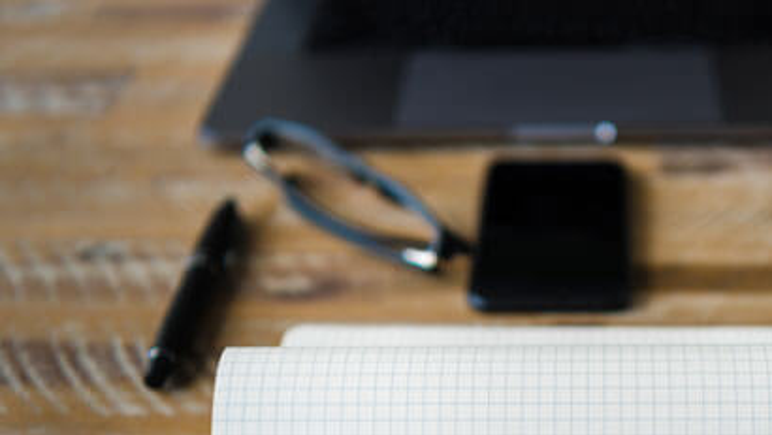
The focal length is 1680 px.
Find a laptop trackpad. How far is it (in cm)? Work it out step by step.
Location: (558, 89)
Edges: (400, 93), (716, 85)
Apparent size = √((716 − 400)² + (93 − 85)²) = 316 px
Real size ≈ 15.7 cm
Depth = focal length × real size ÷ apparent size = 1680 × 15.7 ÷ 316 = 83.5 cm
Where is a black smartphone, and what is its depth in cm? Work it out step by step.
Location: (552, 238)
Edges: (471, 296), (626, 187)
Apparent size = √((626 − 471)² + (296 − 187)²) = 189 px
Real size ≈ 8.2 cm
Depth = focal length × real size ÷ apparent size = 1680 × 8.2 ÷ 189 = 72.9 cm
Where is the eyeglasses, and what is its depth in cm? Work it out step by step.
Location: (354, 174)
Edges: (247, 132), (449, 258)
Apparent size = √((449 − 247)² + (258 − 132)²) = 238 px
Real size ≈ 10.9 cm
Depth = focal length × real size ÷ apparent size = 1680 × 10.9 ÷ 238 = 76.9 cm
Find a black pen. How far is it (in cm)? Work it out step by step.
Location: (196, 294)
Edges: (155, 386), (234, 200)
Apparent size = √((234 − 155)² + (386 − 200)²) = 202 px
Real size ≈ 8.5 cm
Depth = focal length × real size ÷ apparent size = 1680 × 8.5 ÷ 202 = 70.7 cm
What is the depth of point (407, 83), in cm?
84.0
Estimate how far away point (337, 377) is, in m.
0.591
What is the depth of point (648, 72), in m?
0.844
